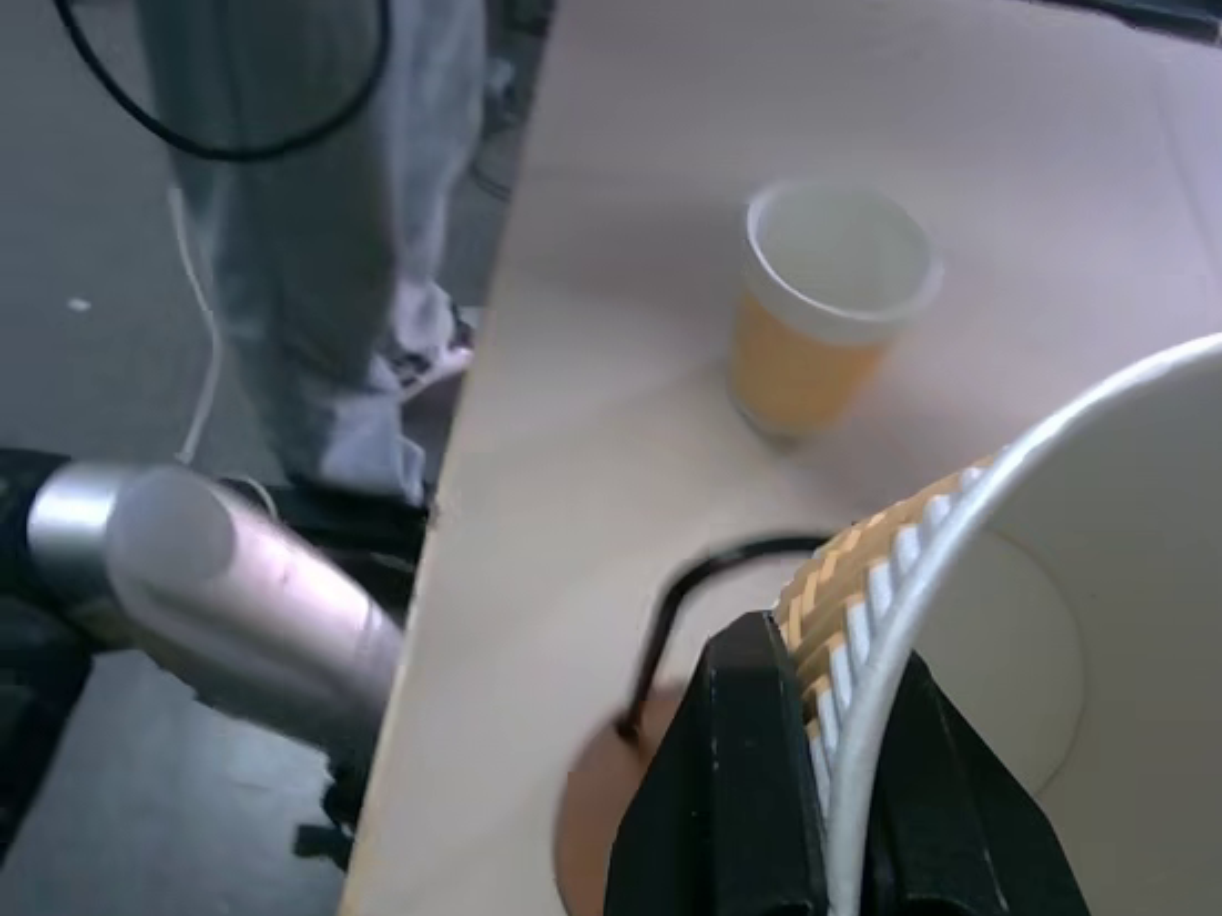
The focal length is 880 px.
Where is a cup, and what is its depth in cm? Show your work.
Location: (839, 262)
Opposite edges: (825, 424), (850, 188)
Size in pixels = sqrt((850 - 825)**2 + (424 - 188)**2) = 237 px
Physical size ~ 9.4 cm
Depth = focal length * physical size / size in pixels = 880 * 9.4 / 237 = 34.9 cm
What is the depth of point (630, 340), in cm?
39.0
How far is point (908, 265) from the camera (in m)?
0.34
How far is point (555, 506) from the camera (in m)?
0.34
